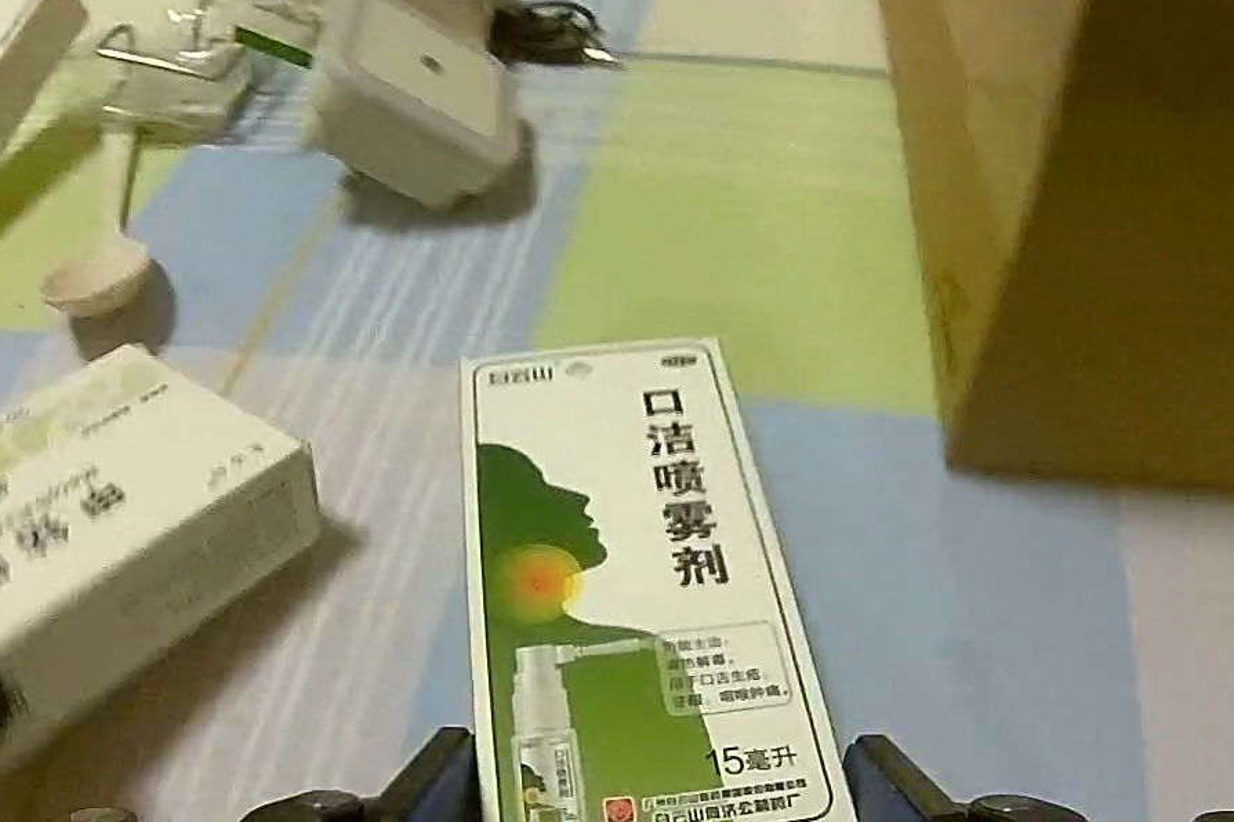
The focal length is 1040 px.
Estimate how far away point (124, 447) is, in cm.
18.8
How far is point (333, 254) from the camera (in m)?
0.282
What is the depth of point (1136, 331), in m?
0.194
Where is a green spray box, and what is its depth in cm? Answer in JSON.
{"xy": [661, 764], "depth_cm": 13.7}
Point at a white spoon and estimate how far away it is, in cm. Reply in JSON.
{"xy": [94, 286], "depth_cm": 24.9}
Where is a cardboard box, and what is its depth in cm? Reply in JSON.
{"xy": [55, 546], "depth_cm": 16.6}
